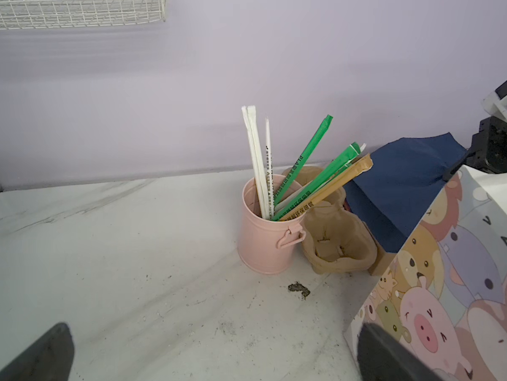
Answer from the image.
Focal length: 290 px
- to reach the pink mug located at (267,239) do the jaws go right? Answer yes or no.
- Yes
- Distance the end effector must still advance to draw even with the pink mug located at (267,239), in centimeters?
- 25.7 cm
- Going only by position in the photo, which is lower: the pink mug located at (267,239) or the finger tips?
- The finger tips
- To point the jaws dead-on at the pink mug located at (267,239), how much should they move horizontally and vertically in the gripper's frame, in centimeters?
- Right 7.2 cm, then down 16.1 cm
